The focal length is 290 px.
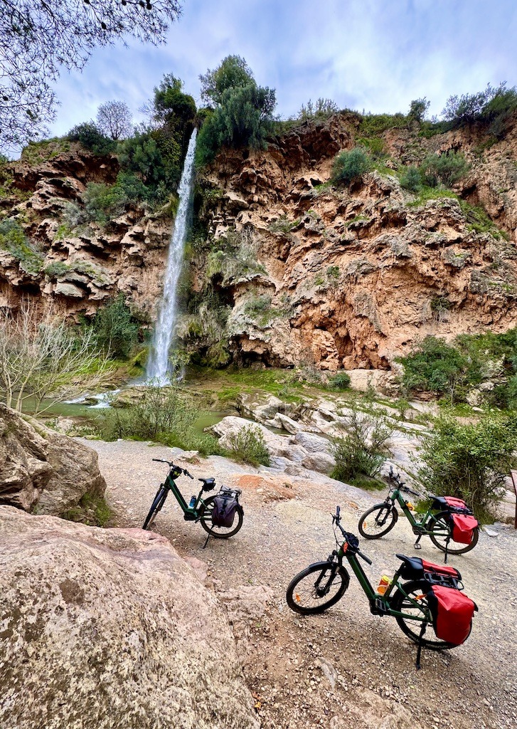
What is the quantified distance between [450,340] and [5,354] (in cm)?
2067

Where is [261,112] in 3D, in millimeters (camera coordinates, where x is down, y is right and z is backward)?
(-22501, 254, -25797)

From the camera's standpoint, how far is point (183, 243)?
27375mm

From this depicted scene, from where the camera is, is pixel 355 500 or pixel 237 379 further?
pixel 237 379

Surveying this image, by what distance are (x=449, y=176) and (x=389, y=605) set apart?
2742cm

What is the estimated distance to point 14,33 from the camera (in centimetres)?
302

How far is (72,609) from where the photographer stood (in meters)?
1.25

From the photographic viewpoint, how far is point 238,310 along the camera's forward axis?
23.3 meters

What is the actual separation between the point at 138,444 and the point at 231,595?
6.15 meters

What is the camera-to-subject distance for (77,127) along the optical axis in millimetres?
29094

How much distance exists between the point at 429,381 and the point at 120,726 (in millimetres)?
18003

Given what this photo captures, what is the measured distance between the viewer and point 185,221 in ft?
90.7

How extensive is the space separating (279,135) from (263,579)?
32730 millimetres

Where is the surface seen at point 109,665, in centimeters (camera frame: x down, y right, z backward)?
(122, -60, -117)

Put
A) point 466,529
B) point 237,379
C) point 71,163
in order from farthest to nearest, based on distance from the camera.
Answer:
point 71,163 → point 237,379 → point 466,529

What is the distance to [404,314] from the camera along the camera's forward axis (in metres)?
19.0

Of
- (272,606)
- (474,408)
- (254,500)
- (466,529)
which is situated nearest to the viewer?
(272,606)

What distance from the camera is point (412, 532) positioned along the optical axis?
5.09m

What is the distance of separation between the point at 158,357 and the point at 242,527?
22122 mm

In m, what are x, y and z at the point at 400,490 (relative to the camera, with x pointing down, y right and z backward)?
(2.03, 2.29, -4.67)

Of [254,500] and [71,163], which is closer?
[254,500]

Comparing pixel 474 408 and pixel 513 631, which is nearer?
pixel 513 631

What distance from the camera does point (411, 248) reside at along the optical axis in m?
18.8
